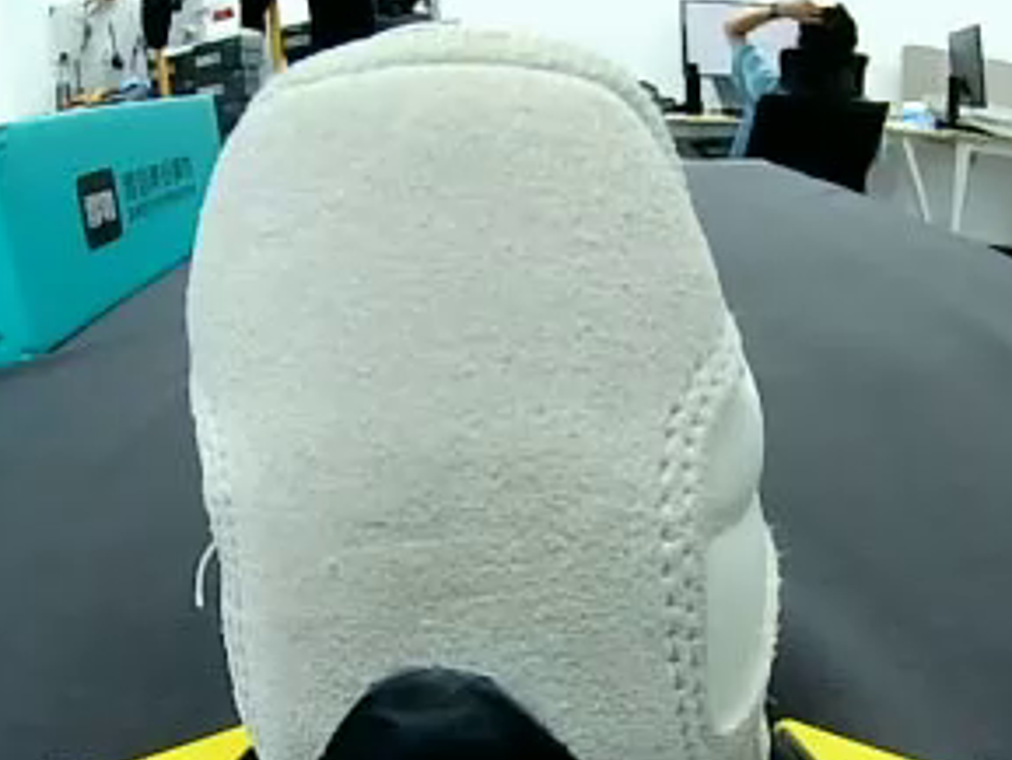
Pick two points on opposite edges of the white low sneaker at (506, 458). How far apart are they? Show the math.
Real span ~ 5.8 cm
Endpoints: (206, 489), (760, 433)
Span in pixels = sqrt((760 - 206)**2 + (489 - 433)**2) = 557 px
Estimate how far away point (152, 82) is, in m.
2.619
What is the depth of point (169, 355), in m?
0.370
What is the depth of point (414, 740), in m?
0.066
